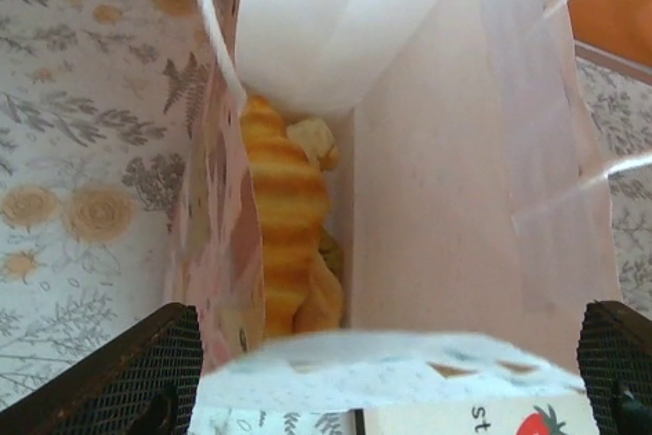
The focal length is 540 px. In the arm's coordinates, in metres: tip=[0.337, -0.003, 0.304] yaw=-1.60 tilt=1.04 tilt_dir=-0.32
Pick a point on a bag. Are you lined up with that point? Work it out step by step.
Bag: pixel (464, 171)
Spot straight below the gripper: (329, 352)
Offset right in the image ~ 0.093 m
Offset up in the image ~ 0.100 m
Image right, in the arm's axes = (cos(yaw), sin(yaw)) = (cos(-1.60), sin(-1.60)) = (-0.029, -1.000)
Image up, in the arm's axes = (-sin(yaw), cos(yaw)) = (1.000, -0.029)
Move = offset right * image right + offset up * image up = 0.093 * (-0.029, -1.000) + 0.100 * (1.000, -0.029) = (0.097, -0.096) m
Goal = tip + move = (0.337, -0.003) + (0.097, -0.096) = (0.434, -0.099) m
Length of the move = sqrt(0.097**2 + (-0.096)**2) = 0.136 m
Lined up (within 0.02 m)? 0.136 >= 0.02, so no
